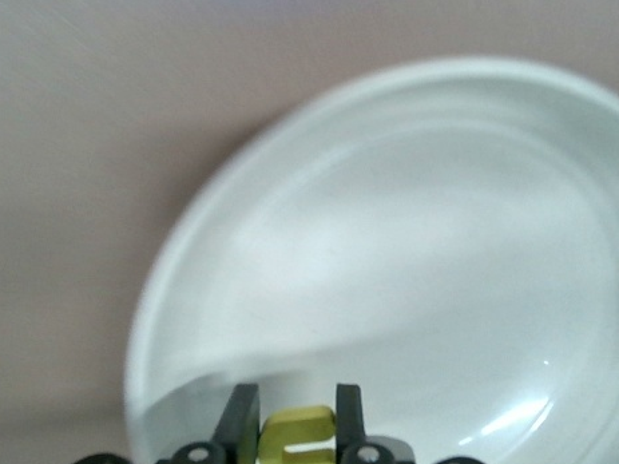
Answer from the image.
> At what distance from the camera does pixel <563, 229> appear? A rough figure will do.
18 cm
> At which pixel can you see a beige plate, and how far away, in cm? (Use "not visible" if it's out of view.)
<465, 241>, 18 cm
